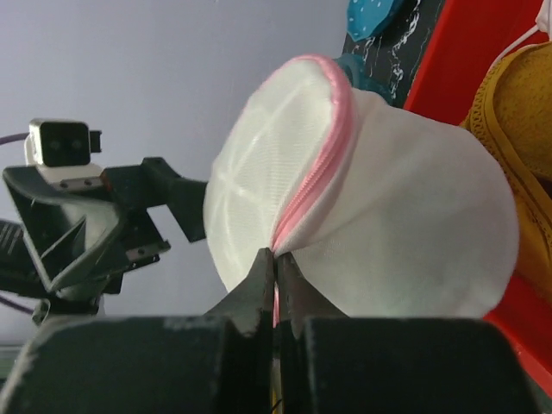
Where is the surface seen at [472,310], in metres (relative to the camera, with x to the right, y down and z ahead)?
(0.086, 0.044, 0.149)

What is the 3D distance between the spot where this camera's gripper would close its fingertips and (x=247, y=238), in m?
0.02

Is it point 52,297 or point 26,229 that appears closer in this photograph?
point 26,229

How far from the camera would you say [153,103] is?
722 millimetres

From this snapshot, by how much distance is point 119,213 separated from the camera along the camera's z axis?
0.20 m

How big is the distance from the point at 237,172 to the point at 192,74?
2.084 ft

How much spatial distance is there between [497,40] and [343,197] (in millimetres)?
325

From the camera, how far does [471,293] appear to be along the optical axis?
14.9 centimetres

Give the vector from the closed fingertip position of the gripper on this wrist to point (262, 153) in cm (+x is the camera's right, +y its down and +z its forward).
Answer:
(-0.6, -4.6, 1.1)

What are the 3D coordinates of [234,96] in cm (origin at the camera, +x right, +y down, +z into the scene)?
(-10.2, -25.8, 75.8)

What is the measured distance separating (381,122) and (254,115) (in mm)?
69

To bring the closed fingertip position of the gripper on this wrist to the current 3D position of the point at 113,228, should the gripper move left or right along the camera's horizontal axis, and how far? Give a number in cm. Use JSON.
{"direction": "left", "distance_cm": 9.9}

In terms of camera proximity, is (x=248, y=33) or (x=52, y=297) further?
(x=248, y=33)

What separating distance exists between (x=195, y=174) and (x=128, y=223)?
48.8cm

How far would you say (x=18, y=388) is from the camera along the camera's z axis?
0.099 ft

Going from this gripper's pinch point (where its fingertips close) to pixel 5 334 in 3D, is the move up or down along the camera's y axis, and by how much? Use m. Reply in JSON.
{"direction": "down", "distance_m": 0.258}

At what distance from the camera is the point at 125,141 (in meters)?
0.73

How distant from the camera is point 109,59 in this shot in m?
0.68

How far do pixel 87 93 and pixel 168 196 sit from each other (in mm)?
516

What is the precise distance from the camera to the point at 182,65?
2.351ft

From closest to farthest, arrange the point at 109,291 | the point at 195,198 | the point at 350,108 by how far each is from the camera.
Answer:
the point at 350,108 → the point at 195,198 → the point at 109,291

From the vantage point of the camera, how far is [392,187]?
14.0cm

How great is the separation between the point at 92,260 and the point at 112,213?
42 mm

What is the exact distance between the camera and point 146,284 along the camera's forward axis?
2.731 ft

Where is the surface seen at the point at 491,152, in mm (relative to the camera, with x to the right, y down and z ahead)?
(150, -41, 236)

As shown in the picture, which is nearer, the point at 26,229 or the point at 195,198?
the point at 26,229

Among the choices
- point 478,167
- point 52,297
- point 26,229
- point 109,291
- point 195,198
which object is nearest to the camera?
point 478,167
